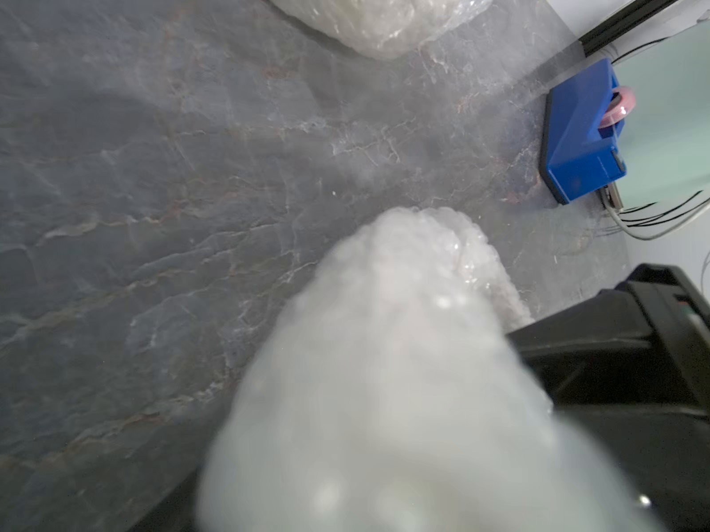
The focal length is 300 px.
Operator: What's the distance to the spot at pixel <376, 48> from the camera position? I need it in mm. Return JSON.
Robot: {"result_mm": 127}
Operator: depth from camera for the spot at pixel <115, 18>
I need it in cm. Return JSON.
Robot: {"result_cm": 11.2}
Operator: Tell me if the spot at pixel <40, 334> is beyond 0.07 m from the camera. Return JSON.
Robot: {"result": true}
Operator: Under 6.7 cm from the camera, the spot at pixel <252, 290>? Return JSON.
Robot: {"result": false}
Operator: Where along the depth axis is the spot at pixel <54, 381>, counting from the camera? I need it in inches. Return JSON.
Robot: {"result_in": 3.6}
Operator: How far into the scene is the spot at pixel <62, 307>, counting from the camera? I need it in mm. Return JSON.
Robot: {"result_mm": 94}
